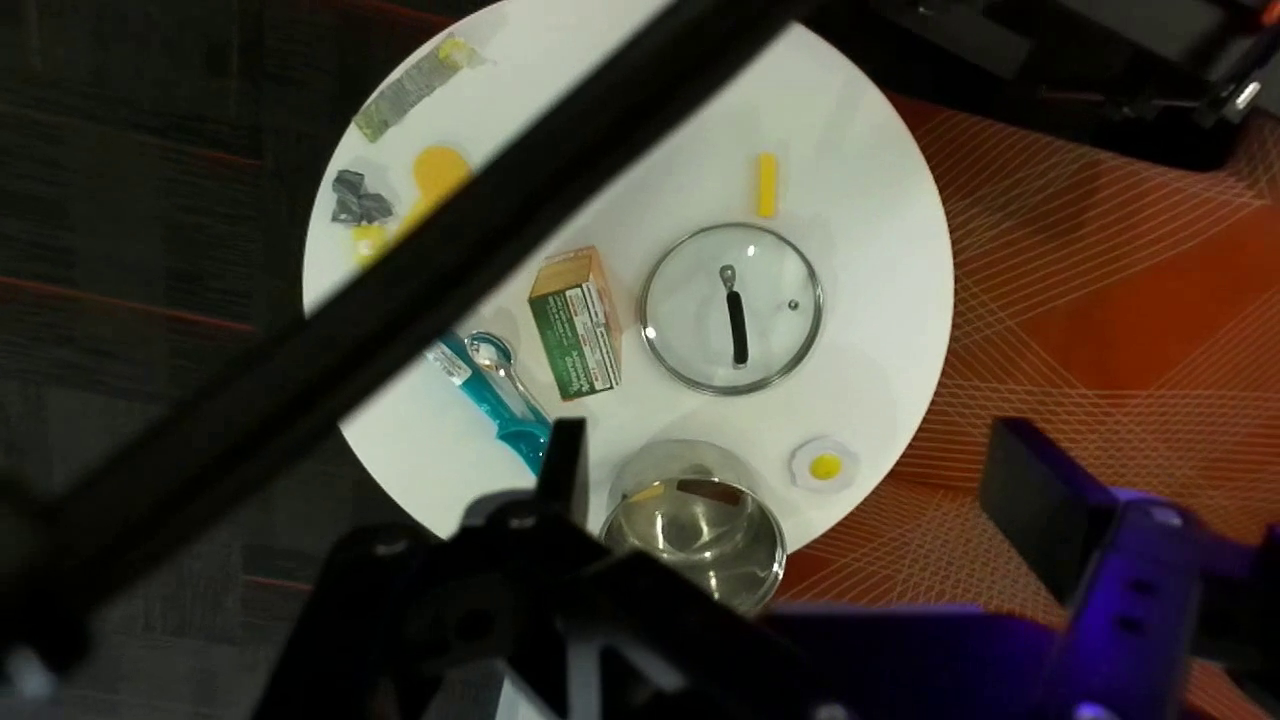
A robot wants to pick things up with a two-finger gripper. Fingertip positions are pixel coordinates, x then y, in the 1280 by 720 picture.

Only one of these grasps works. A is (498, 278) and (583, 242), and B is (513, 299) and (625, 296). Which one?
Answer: B

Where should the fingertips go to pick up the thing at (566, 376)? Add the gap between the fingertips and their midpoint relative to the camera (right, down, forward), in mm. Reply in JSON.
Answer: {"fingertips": [[536, 340], [621, 318]], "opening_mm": 72, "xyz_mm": [-54, -26, 595]}

